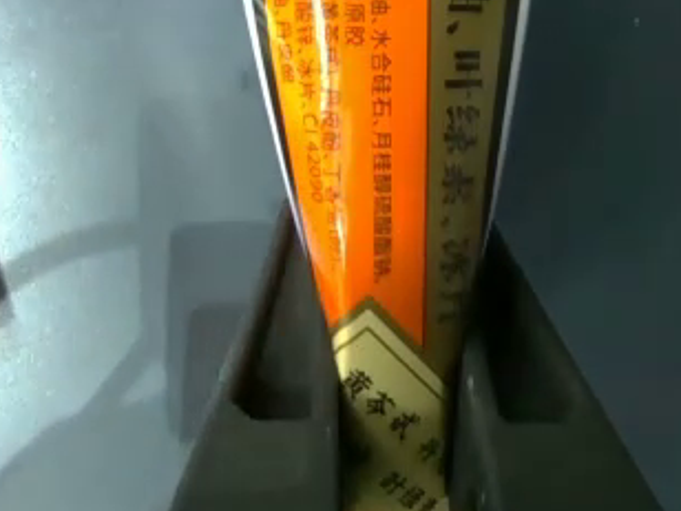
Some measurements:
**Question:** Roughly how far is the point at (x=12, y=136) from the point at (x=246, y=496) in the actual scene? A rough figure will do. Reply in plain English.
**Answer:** Estimated: 5 in.

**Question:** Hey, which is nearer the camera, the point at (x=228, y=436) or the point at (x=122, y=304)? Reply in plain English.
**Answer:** the point at (x=228, y=436)

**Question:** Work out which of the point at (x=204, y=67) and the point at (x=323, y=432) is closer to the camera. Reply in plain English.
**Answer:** The point at (x=323, y=432), it seems.

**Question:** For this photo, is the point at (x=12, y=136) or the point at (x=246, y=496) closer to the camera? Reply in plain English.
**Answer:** The point at (x=246, y=496) is closest.

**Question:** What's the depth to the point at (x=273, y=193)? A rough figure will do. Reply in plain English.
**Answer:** Maybe 7 in.

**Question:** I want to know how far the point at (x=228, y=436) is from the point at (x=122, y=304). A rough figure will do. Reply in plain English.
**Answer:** About 4 in.

